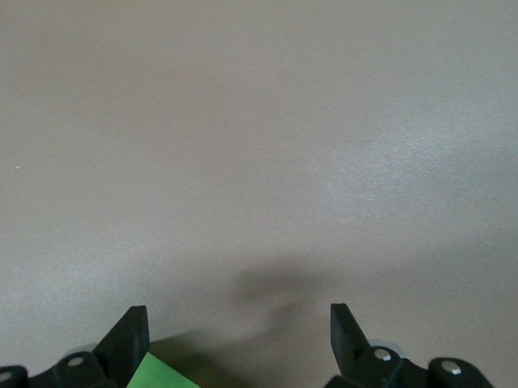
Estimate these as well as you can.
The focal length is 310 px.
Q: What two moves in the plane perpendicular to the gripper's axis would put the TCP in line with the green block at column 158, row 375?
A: Left 0.056 meters / down 0.063 meters
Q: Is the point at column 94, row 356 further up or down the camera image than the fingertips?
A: Down
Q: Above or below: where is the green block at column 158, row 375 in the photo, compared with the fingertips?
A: Below
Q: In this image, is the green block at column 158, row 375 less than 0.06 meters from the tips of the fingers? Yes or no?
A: No
